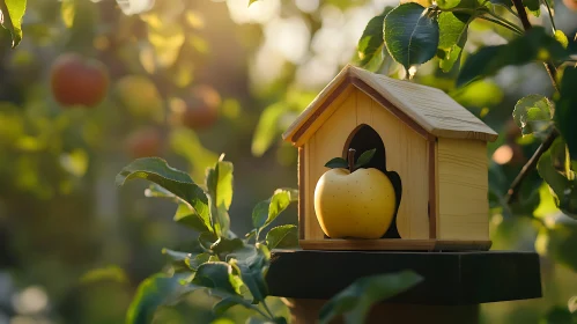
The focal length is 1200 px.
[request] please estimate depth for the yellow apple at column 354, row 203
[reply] 102.3 centimeters
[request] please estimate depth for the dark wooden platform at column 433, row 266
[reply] 94.2 centimeters
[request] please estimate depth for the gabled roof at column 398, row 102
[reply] 102.6 centimeters
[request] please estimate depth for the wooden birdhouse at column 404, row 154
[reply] 105.1 centimeters
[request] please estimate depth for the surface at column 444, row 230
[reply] 102.7 centimeters
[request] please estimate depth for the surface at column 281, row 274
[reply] 103.2 centimeters
